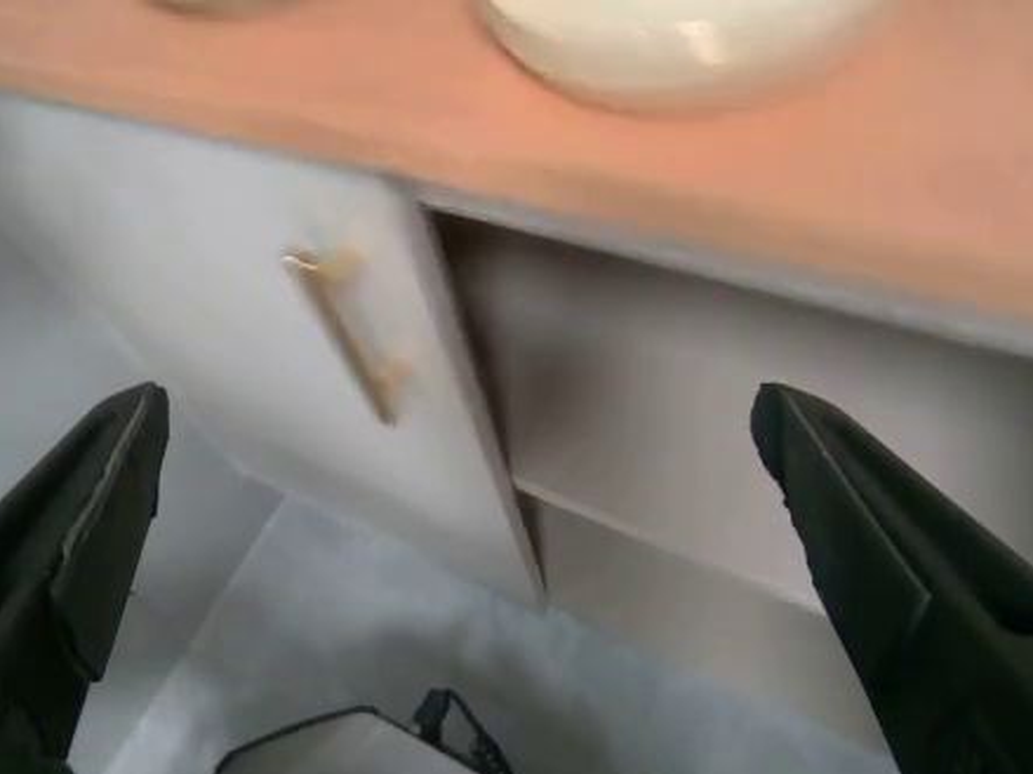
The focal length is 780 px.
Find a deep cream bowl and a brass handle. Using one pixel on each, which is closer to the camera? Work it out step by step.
Deep cream bowl: pixel (718, 62), depth ≈ 22.7 cm
Brass handle: pixel (325, 274), depth ≈ 39.6 cm
Depths: 22.7 < 39.6
Closer: deep cream bowl
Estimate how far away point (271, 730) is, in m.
0.947
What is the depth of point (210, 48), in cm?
31.5
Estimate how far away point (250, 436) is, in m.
0.805
